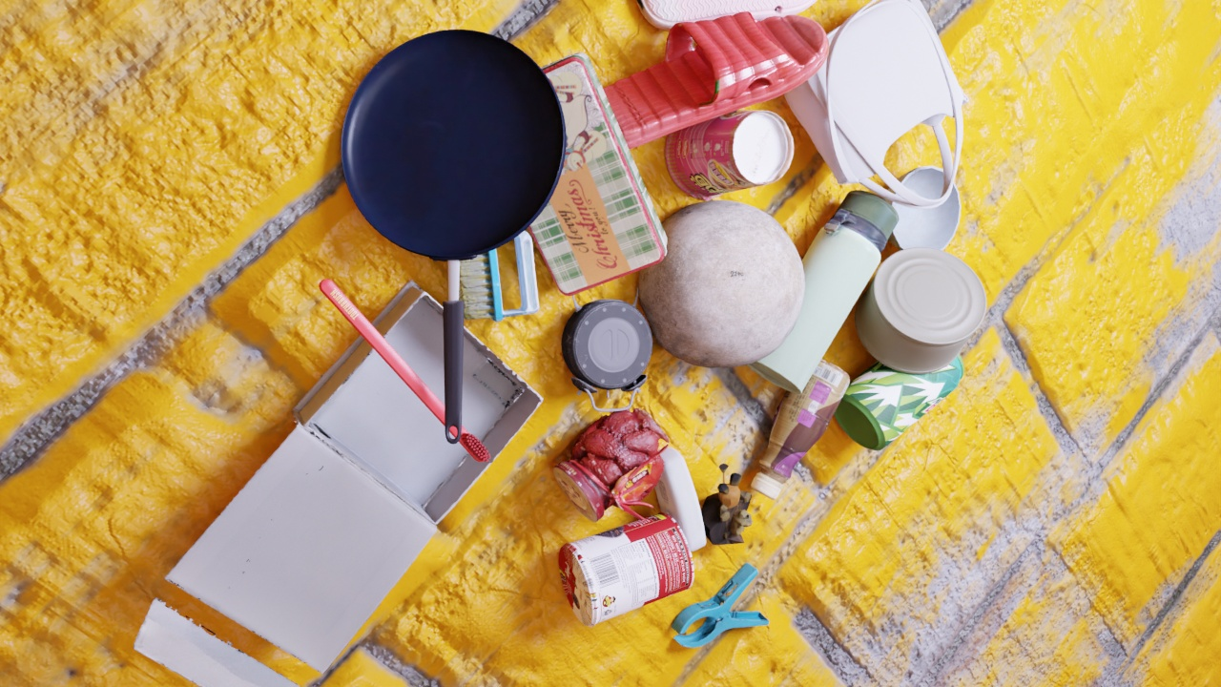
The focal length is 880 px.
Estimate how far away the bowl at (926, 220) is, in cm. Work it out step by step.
Edges: (926, 166), (926, 248)
True size parallel to the image plane ≈ 9.7 cm
Size in the image = 248 − 166 = 82 px
Distance from the camera = focal length × true size ÷ size in the image = 880 × 9.7 ÷ 82 = 104.1 cm
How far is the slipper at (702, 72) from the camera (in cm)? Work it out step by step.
Edges: (609, 102), (822, 27)
True size parallel to the image plane ≈ 21.5 cm
Size in the image = √((822 − 609)² + (102 − 27)²) = 226 px
Distance from the camera = focal length × true size ÷ size in the image = 880 × 21.5 ÷ 226 = 83.7 cm
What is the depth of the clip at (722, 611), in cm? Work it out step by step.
Edges: (675, 640), (760, 613)
True size parallel to the image plane ≈ 10.4 cm
Size in the image = √((760 − 675)² + (640 − 613)²) = 89 px
Distance from the camera = focal length × true size ÷ size in the image = 880 × 10.4 ÷ 89 = 102.8 cm
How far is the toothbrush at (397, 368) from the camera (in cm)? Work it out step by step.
Edges: (320, 280), (487, 461)
True size parallel to the image plane ≈ 21.0 cm
Size in the image = √((487 − 320)² + (461 − 280)²) = 246 px
Distance from the camera = focal length × true size ÷ size in the image = 880 × 21.0 ÷ 246 = 75.1 cm
